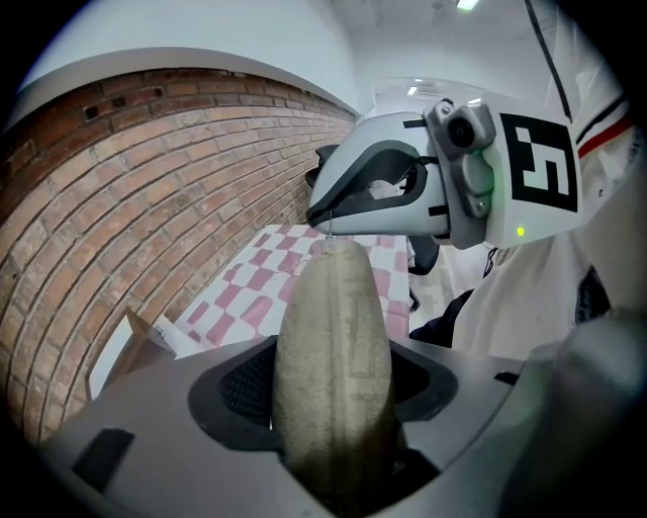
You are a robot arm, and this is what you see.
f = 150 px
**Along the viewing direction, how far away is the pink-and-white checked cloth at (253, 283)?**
17.1in

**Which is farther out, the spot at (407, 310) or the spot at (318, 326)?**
the spot at (407, 310)

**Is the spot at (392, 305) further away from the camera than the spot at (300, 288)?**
yes

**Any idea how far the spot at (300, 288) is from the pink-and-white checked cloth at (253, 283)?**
15.0in

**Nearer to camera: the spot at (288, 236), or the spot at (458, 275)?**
the spot at (288, 236)

